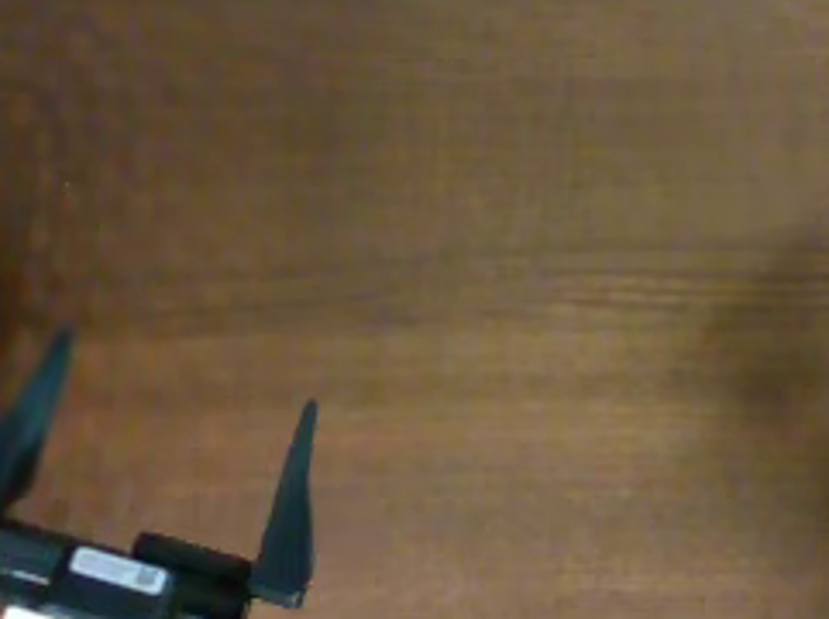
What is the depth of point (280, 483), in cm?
61.7
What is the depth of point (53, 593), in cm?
59.2
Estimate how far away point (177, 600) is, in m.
0.639
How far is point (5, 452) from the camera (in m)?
0.600
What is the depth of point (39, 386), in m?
0.612
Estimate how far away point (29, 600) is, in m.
0.592
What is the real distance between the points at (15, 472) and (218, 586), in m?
0.094
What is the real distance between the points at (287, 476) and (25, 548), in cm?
10.0
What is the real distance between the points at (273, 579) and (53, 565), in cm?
8.2
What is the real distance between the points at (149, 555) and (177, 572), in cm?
1.3
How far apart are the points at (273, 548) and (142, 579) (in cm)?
6.9
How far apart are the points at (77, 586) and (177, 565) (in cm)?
5.6
